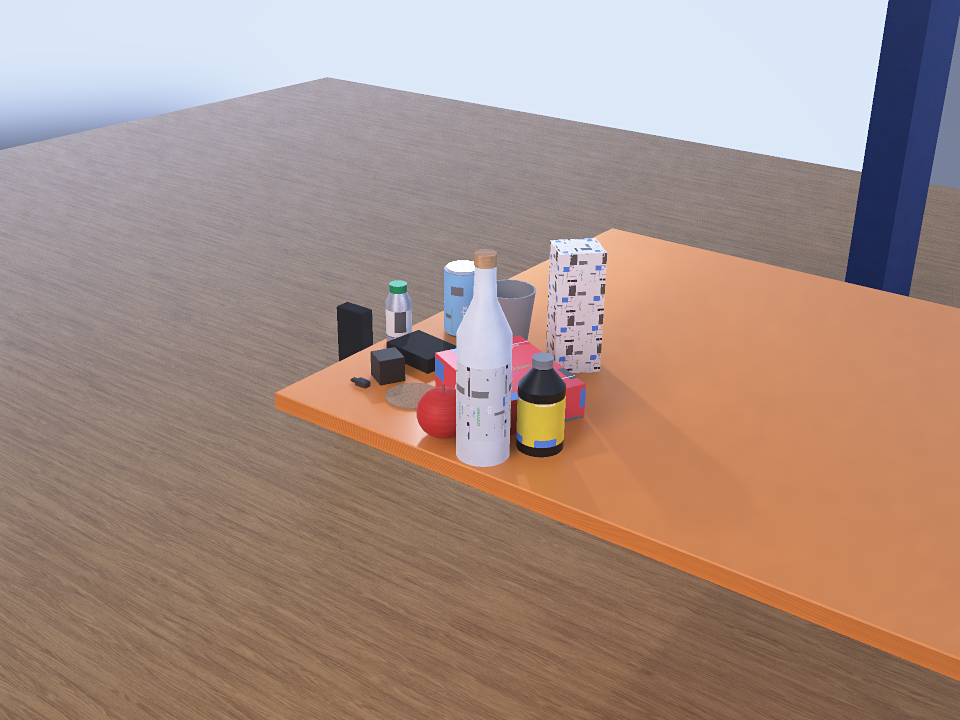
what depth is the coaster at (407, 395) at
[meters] 1.80
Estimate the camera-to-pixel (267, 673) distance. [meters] 2.38
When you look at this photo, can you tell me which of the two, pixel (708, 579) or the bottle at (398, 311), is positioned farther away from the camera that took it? bottle at (398, 311)
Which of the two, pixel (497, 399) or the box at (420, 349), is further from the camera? box at (420, 349)
